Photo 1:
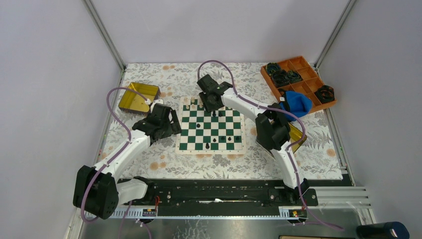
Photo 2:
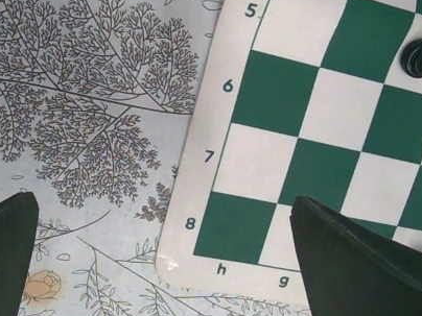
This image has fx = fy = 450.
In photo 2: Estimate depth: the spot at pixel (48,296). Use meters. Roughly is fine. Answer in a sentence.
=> I'd say 0.23 metres.
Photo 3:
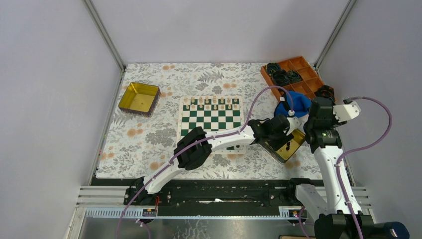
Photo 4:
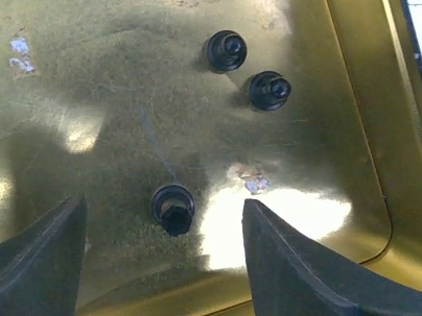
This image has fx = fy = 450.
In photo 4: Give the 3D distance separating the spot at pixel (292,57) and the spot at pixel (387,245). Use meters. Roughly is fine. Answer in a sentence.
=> They're about 0.09 metres apart.
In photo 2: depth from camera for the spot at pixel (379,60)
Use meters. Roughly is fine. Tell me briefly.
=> 0.23 metres from the camera.
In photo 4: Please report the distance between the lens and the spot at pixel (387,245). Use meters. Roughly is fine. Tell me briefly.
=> 0.20 metres.
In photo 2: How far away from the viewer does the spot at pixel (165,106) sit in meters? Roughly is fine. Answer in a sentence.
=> Its depth is about 0.22 metres.
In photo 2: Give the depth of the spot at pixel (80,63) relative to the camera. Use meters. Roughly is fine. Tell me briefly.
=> Roughly 0.21 metres.
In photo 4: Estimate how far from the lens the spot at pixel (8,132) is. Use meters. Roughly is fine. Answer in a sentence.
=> Its depth is about 0.17 metres.
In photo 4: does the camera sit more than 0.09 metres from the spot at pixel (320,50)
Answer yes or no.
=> Yes.
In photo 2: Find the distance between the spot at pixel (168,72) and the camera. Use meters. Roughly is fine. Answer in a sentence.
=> The camera is 0.22 metres from the spot at pixel (168,72).
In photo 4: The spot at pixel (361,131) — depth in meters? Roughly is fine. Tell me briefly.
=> Around 0.19 metres.
